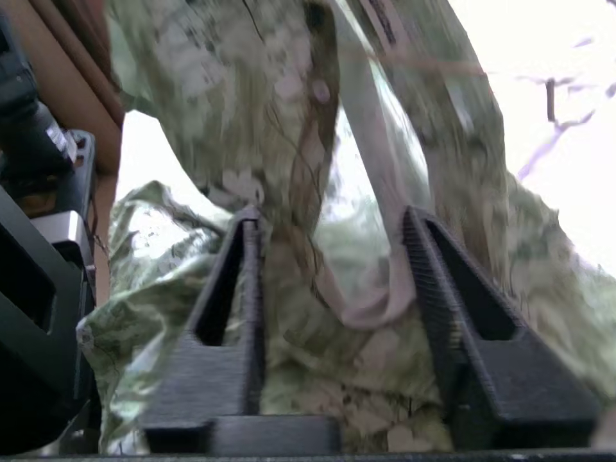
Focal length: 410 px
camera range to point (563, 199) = 42 centimetres
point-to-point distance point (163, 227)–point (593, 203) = 47 centimetres
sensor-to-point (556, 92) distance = 52 centimetres
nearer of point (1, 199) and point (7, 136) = point (1, 199)
